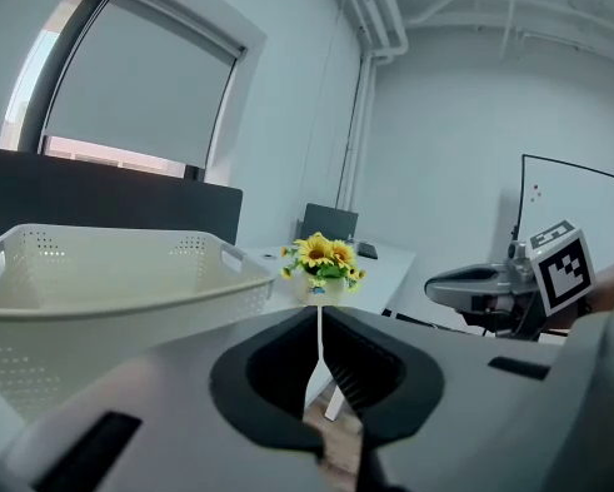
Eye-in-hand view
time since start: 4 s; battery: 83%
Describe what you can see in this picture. Beyond my gripper's dark fingertips is a white-walled room with a pale perforated basket on the left, yellow artificial-looking flowers in a pot in the middle, a white desk behind, and another gripper-like device with a black-and-white marker on the right.
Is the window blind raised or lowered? The blind is lowered over most of the window, leaving a small gap at the bottom.
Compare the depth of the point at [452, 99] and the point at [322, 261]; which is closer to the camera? The point at [322, 261].
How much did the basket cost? I can't tell the basket's price from a photo.
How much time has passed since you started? 4 seconds have passed since I started.
